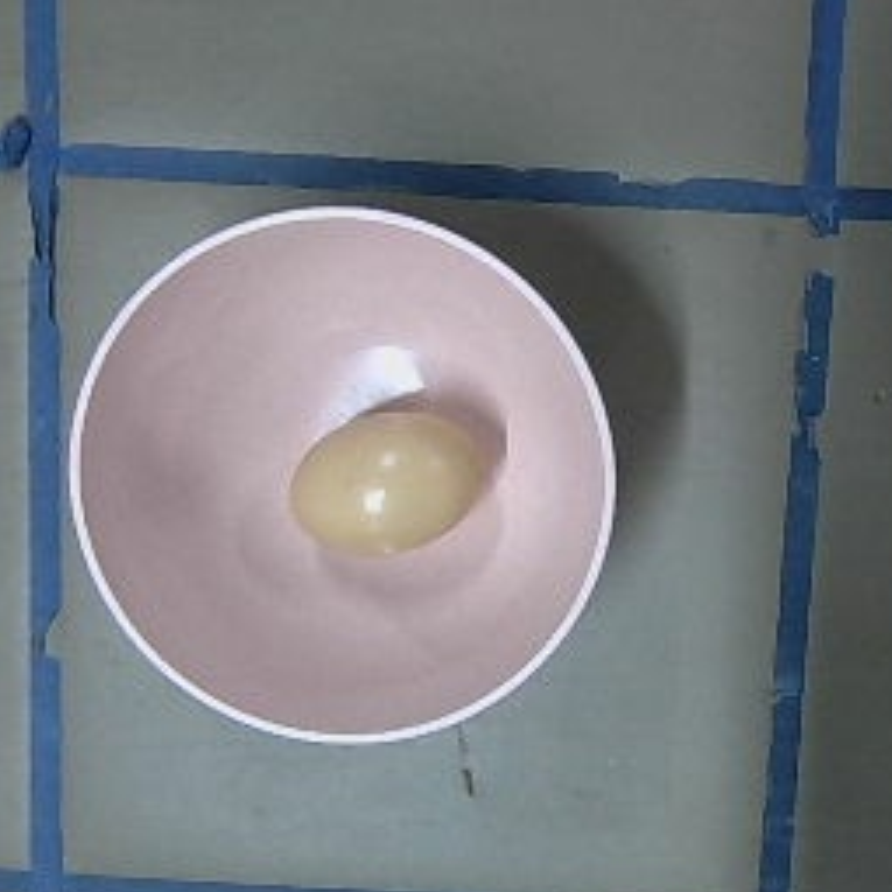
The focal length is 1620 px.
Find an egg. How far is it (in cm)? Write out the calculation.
Position in the image: (390, 480)
Endpoints: (302, 525), (471, 441)
Size in pixels = √((471 − 302)² + (525 − 441)²) = 189 px
Real size ≈ 5.5 cm
Distance from the camera = focal length × real size / size in pixels = 1620 × 5.5 / 189 = 47.1 cm
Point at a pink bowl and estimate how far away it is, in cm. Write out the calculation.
Position in the image: (295, 323)
Endpoints: (71, 473), (613, 473)
Size in pixels = 613 − 71 = 542 px
Real size ≈ 14.7 cm
Distance from the camera = focal length × real size / size in pixels = 1620 × 14.7 / 542 = 43.9 cm
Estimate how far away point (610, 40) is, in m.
0.48
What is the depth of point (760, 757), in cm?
52.2
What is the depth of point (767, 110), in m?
0.49
